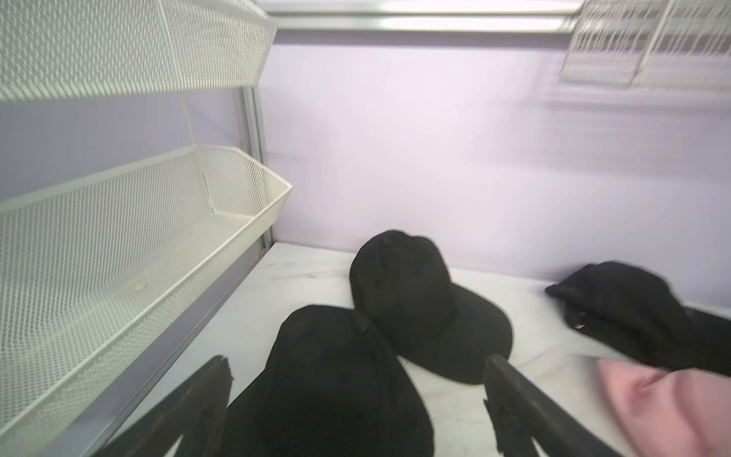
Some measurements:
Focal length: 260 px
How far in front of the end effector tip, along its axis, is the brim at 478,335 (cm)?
18.6 cm.
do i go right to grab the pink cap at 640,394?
Yes.
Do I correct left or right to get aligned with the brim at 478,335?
Right.
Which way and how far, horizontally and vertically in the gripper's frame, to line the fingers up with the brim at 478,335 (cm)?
Right 16.1 cm, down 19.4 cm.
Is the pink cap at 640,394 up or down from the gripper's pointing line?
Down.
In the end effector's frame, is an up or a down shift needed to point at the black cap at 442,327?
Down.
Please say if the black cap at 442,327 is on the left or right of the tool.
Right.
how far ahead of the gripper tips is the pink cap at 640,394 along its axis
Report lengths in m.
0.112 m.
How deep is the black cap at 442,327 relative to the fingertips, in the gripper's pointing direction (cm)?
18.2 cm.
